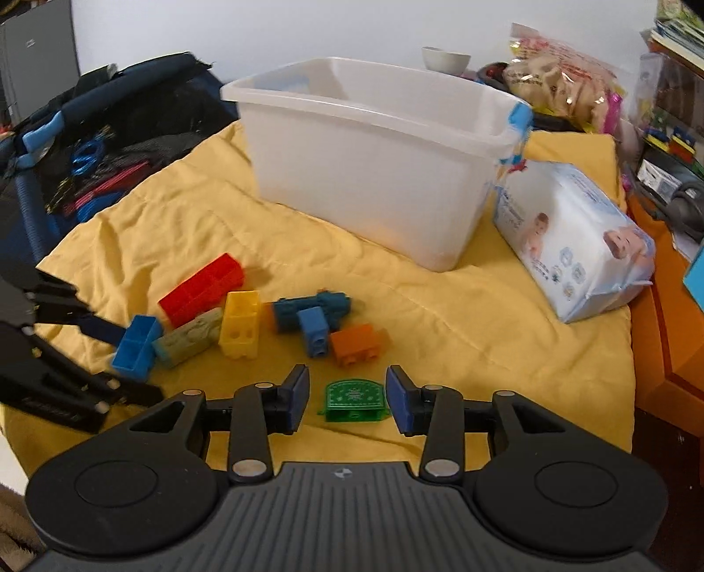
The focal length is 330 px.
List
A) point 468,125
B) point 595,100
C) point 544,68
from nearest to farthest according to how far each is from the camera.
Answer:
point 468,125, point 595,100, point 544,68

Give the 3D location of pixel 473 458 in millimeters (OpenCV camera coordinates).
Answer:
(75, 100, 175)

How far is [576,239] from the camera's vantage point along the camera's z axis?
0.221 m

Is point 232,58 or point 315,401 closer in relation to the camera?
point 315,401

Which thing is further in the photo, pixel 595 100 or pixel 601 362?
pixel 595 100

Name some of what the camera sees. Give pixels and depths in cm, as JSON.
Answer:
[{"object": "bin", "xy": [379, 154], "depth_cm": 23.2}, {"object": "white wipes pack", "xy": [572, 247], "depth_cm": 22.6}, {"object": "snack bag", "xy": [559, 84], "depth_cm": 38.0}, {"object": "white cup", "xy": [445, 57], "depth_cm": 48.7}]

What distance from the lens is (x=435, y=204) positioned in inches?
9.44

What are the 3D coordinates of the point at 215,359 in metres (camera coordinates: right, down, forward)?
(-0.100, 0.046, 0.222)

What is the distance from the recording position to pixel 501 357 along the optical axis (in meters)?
0.225

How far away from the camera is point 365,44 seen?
0.652 meters

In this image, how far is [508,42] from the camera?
48.9cm

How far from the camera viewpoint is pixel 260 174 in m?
0.335

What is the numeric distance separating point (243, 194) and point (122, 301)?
0.182 meters

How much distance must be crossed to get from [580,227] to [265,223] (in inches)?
11.64

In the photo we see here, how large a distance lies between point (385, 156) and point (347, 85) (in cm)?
21.1

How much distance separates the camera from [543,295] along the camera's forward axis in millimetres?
272

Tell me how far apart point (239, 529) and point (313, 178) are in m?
0.295

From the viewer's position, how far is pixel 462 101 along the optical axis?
299mm
